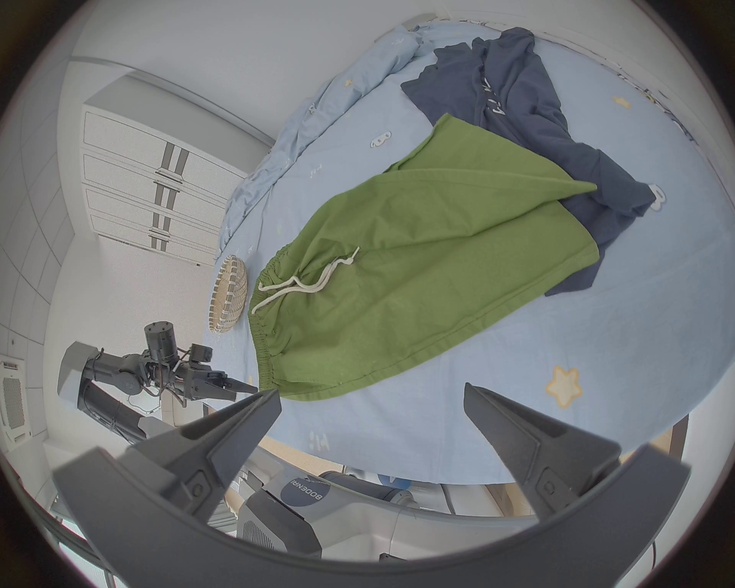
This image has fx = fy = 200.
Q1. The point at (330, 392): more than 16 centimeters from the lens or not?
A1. yes

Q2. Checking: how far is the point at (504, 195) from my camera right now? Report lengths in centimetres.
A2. 14.8

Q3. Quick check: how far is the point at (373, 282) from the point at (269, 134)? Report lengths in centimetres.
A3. 189.2

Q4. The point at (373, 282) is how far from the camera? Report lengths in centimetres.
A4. 27.3

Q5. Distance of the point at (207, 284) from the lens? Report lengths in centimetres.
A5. 219.9

